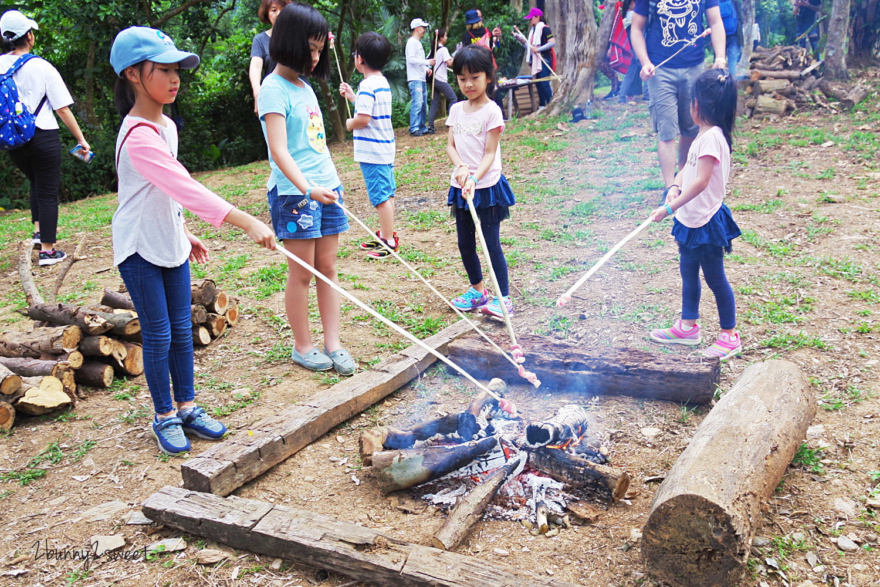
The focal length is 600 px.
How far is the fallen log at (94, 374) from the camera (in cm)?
395.5
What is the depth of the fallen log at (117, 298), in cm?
448.4
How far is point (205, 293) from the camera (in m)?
4.602
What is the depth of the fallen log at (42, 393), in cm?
362.1
